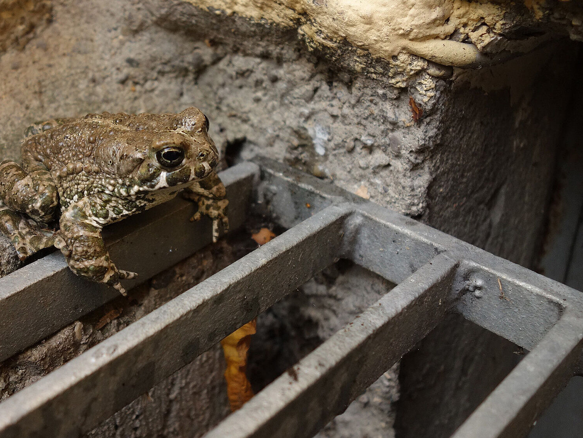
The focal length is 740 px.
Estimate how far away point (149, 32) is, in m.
0.260
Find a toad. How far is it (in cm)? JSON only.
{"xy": [102, 182], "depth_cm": 20.4}
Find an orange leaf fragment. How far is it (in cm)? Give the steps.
Pixel: (238, 365)
Edge pixels: (236, 410), (241, 327)
Apparent span = sqrt((241 - 236)^2 + (410 - 327)^2) = 83 px
Real span ≈ 3.0 cm
Depth = focal length * real span / apparent span = 740 * 3.0 / 83 = 26.7 cm
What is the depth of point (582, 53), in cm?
26.6
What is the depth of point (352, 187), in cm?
23.9
